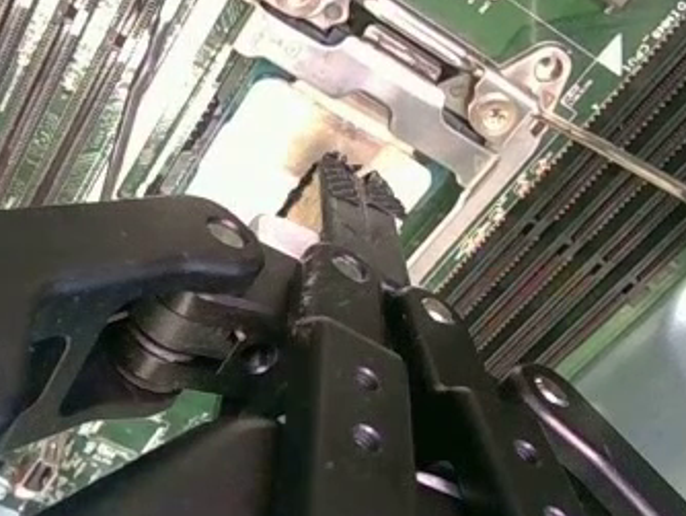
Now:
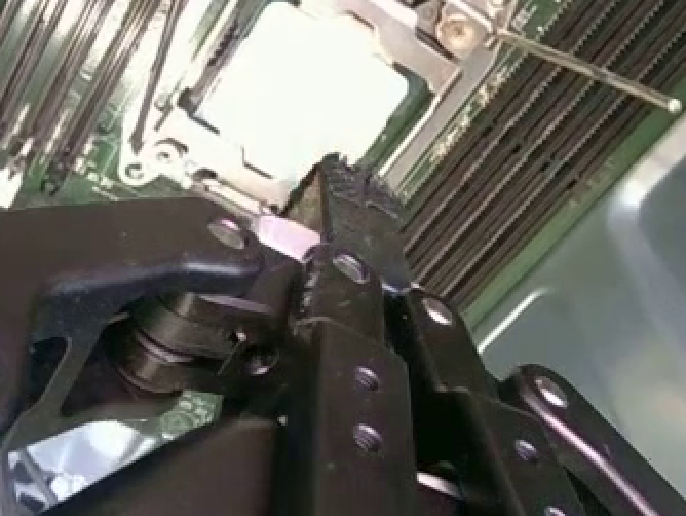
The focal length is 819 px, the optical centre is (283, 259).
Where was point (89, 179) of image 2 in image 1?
hidden
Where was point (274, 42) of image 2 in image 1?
[264, 125]
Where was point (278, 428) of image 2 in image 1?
on the gripper
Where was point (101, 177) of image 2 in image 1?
hidden
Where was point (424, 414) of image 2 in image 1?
on the gripper
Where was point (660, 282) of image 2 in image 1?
out of view
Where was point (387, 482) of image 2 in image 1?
on the gripper
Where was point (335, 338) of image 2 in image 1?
on the gripper
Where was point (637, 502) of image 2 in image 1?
on the gripper
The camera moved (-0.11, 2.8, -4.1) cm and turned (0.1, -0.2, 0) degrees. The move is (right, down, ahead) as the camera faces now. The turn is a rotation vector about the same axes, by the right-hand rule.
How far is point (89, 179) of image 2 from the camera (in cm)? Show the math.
Match in image 1: hidden, so can't triangulate
Estimated depth ≈ 23.6 cm
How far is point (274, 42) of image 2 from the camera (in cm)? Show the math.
Match in image 1: (264, 125)
Lens distortion: small
With the camera's turn undone = (264, 125) rotated by (-0.1, 0.2, 0) degrees = (267, 126)
Parallax in y = 126 - 42 = 84 px
Pixels from centre = 126 - 259 = -133 px
Depth = (focal length × move down - pixels from centre × move ahead) / parallax = (819 × 2.8 - (-133) × (-4.1)) / 84 = (2293.2 - 545.3) / 84 = 1747.9 / 84 = 20.8 cm
